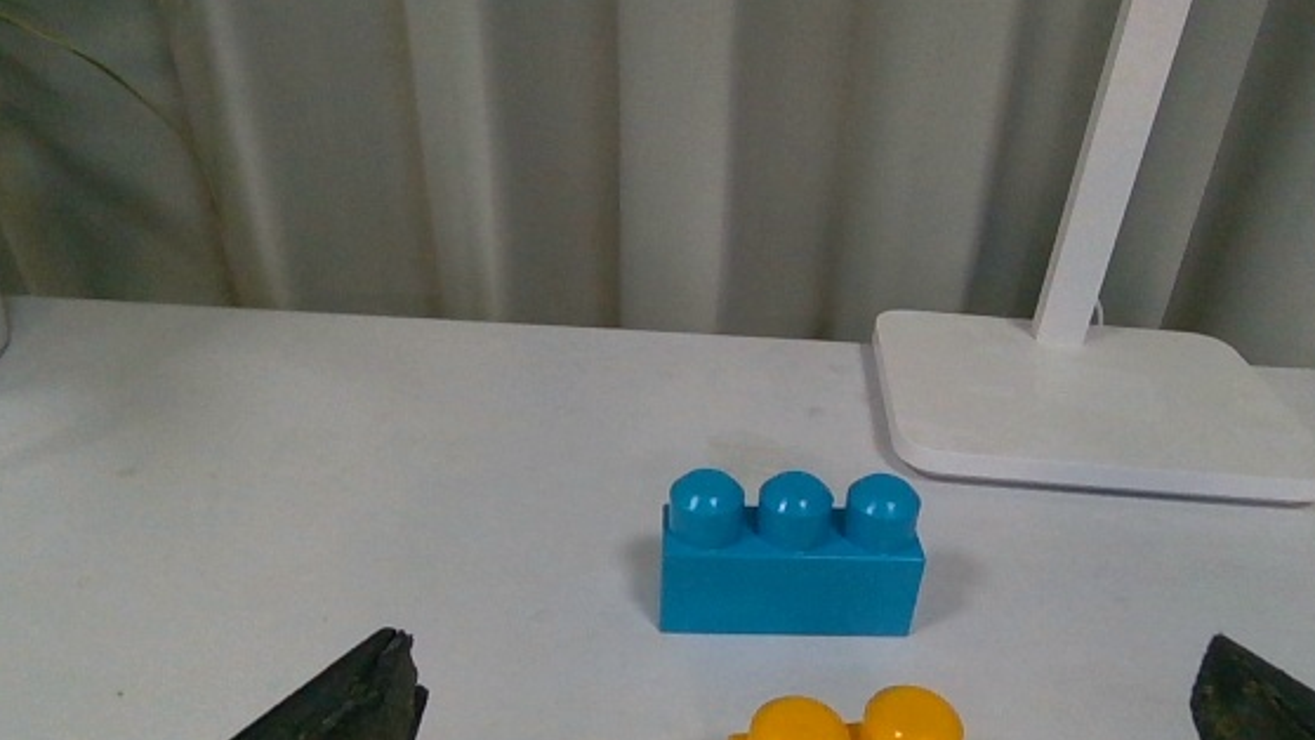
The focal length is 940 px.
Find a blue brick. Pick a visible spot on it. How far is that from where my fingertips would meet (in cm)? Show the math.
Where the fingertips would meet: at (803, 662), depth ≈ 10.2 cm
Blue brick: at (795, 562), depth ≈ 33.7 cm
Ahead = object depth − fingertip depth = 33.7 − 10.2 = 23.5 cm
Right of the fingertips ≈ 2.1 cm
Down from the fingertips ≈ 0.7 cm
Straight-line distance = √(ahead² + right² + down²) = √(23.5² + 2.1² + 0.7²) = 23.6 cm
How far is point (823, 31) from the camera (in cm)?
56.5
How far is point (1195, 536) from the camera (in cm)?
42.9
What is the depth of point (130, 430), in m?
0.46
